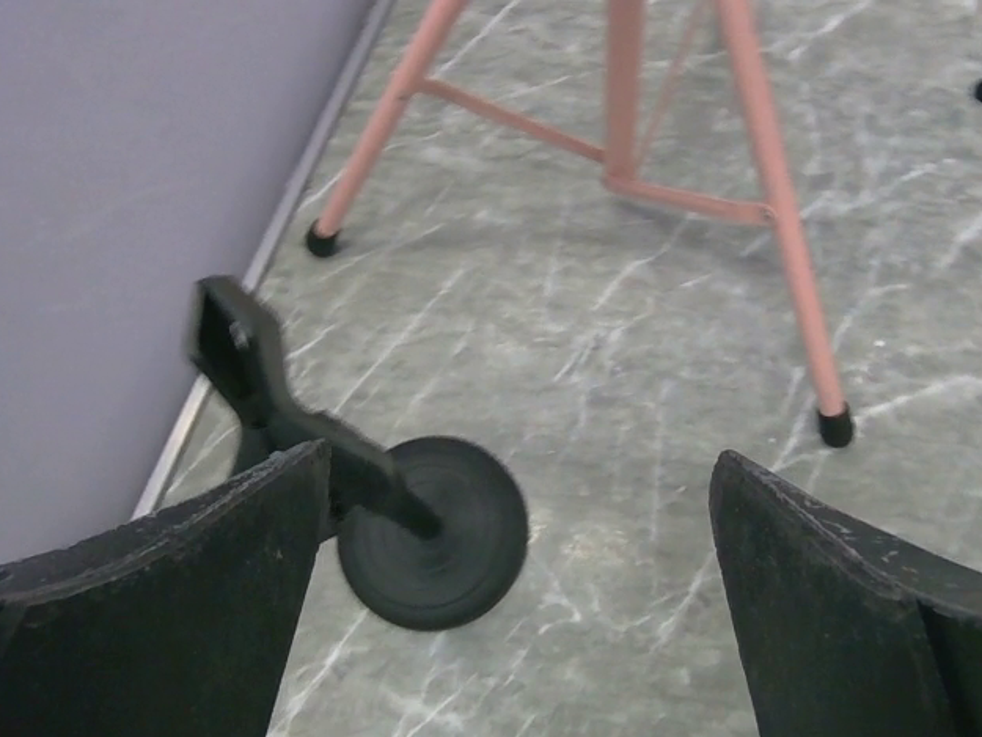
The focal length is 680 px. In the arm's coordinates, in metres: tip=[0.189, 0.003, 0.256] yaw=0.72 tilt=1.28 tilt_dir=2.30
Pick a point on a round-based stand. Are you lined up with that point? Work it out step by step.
Round-based stand: at (429, 582)
Going straight down, the gripper lands at: (550, 585)
Offset right in the image ≈ -0.066 m
Offset up in the image ≈ 0.001 m
Image right, in the arm's axes = (cos(yaw), sin(yaw)) = (cos(0.72), sin(0.72)) = (0.752, 0.659)
Image up, in the arm's axes = (-sin(yaw), cos(yaw)) = (-0.659, 0.752)
Move = offset right × image right + offset up × image up = -0.066 × (0.752, 0.659) + 0.001 × (-0.659, 0.752) = (-0.050, -0.043) m
New position = tip + move = (0.189, 0.003) + (-0.050, -0.043) = (0.139, -0.040) m
Length of the move = √((-0.050)² + (-0.043)²) = 0.066 m
Lined up (within 0.02 m)? 0.066 ≥ 0.02, so no
